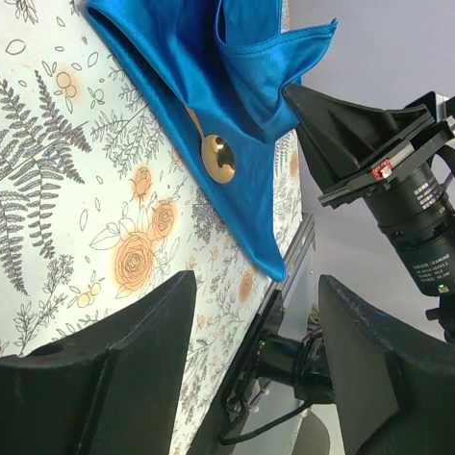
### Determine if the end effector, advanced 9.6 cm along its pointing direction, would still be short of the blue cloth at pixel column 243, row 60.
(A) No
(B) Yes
B

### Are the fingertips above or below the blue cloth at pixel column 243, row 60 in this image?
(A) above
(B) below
B

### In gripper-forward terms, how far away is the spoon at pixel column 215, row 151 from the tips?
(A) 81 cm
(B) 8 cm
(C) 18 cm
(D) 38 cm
C

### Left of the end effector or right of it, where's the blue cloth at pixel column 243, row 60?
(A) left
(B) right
A

